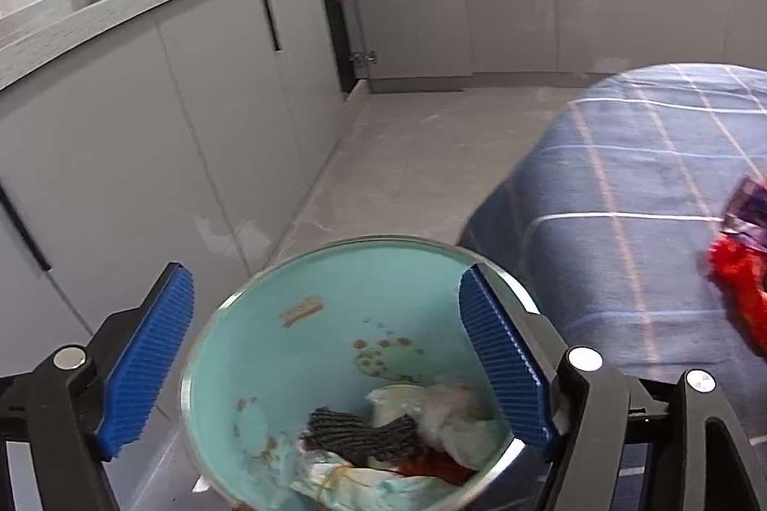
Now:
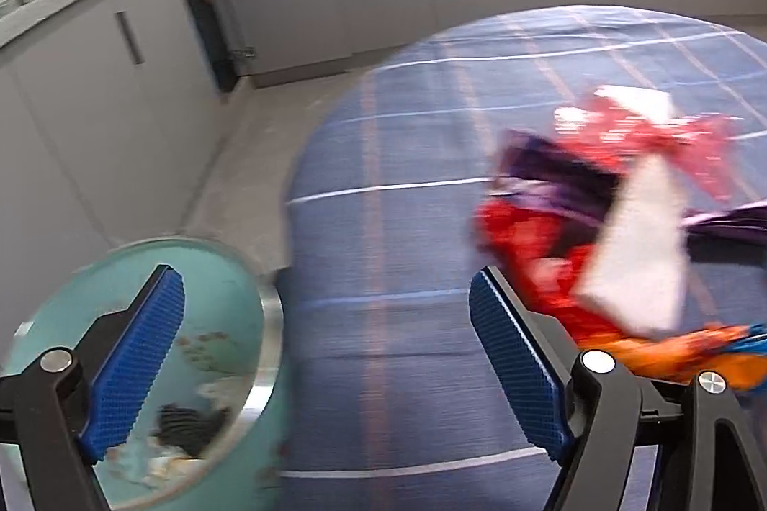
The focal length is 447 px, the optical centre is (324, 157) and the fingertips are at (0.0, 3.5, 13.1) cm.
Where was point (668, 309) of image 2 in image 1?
out of view
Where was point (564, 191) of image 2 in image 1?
out of view
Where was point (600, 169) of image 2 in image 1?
out of view
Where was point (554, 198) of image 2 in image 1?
[764, 240]
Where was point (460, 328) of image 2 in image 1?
[709, 342]
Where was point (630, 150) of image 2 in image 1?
out of view
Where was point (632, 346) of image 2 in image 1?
out of view
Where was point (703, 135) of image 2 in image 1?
out of view
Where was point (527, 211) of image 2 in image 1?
[750, 249]
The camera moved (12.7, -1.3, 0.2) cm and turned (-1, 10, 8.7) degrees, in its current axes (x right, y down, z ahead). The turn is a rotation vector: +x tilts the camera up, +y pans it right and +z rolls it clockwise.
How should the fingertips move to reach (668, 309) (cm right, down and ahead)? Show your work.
In image 1: out of view, so can't triangulate
Depth: about 14.7 cm
Right of the camera: about 15.5 cm
Down from the camera: about 6.9 cm
Offset = (right, down, depth) - fingertips = (15.5, 6.9, 14.7) - (0.0, 3.5, 13.1) = (15.5, 3.4, 1.6) cm
Would closing now pinch that exact spot? no
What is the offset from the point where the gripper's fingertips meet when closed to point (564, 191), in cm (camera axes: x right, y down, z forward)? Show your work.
In image 1: out of view, so can't triangulate
Depth: about 21.8 cm
Right of the camera: about 13.1 cm
Down from the camera: about 1.9 cm
Offset = (right, down, depth) - fingertips = (13.1, 1.9, 21.8) - (0.0, 3.5, 13.1) = (13.1, -1.6, 8.7) cm
Would closing now pinch that exact spot? no
